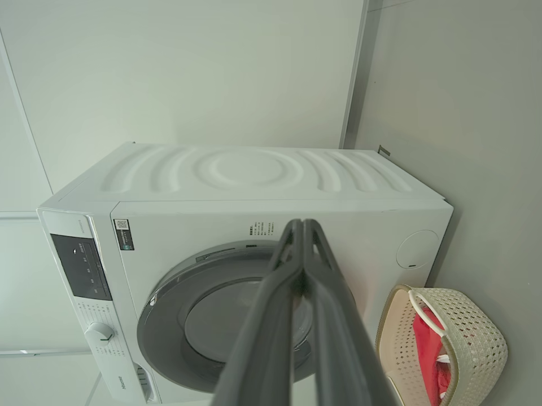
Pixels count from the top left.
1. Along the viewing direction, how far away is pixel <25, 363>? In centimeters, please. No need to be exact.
It's 123 centimeters away.
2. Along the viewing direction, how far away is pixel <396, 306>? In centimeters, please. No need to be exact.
Depth: 59 centimeters.
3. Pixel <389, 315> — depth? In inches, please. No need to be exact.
It's 24 inches away.
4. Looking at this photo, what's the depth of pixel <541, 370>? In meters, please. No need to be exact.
0.36 meters from the camera.
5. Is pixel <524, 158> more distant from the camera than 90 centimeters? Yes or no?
No
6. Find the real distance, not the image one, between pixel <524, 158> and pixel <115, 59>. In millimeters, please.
Somewhere around 987 millimeters.
